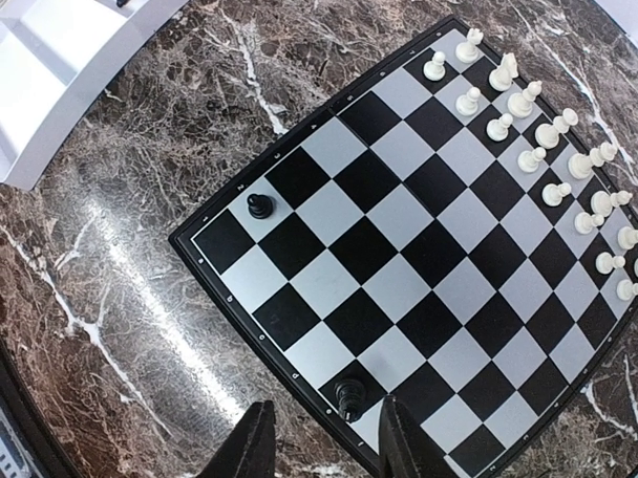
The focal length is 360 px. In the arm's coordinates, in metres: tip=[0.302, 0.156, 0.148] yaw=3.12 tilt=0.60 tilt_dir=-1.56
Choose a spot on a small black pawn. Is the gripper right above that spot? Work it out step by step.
Small black pawn: at (351, 392)
Going straight down, the gripper lands at: (331, 351)
Offset right in the image ≈ 0.013 m
Offset up in the image ≈ -0.026 m
Image right, in the arm's axes = (cos(yaw), sin(yaw)) = (cos(3.12), sin(3.12)) = (-1.000, 0.022)
Image up, in the arm's axes = (-sin(yaw), cos(yaw)) = (-0.022, -1.000)
Move = offset right * image right + offset up * image up = 0.013 * (-1.000, 0.022) + (-0.026) * (-0.022, -1.000) = (-0.012, 0.026) m
Target = tip + move = (0.302, 0.156) + (-0.012, 0.026) = (0.290, 0.182) m
Length of the move = sqrt((-0.012)^2 + 0.026^2) = 0.029 m
Lined up (within 0.02 m)? 0.029 >= 0.02, so no
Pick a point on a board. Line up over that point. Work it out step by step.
Board: at (411, 268)
Going straight down, the gripper lands at: (331, 351)
Offset right in the image ≈ 0.050 m
Offset up in the image ≈ 0.050 m
Image right, in the arm's axes = (cos(yaw), sin(yaw)) = (cos(3.12), sin(3.12)) = (-1.000, 0.022)
Image up, in the arm's axes = (-sin(yaw), cos(yaw)) = (-0.022, -1.000)
Move = offset right * image right + offset up * image up = 0.050 * (-1.000, 0.022) + 0.050 * (-0.022, -1.000) = (-0.051, -0.049) m
Target = tip + move = (0.302, 0.156) + (-0.051, -0.049) = (0.251, 0.107) m
Length of the move = sqrt((-0.051)^2 + (-0.049)^2) = 0.071 m
Lined up before the move (within 0.02 m)? 0.071 >= 0.02, so no
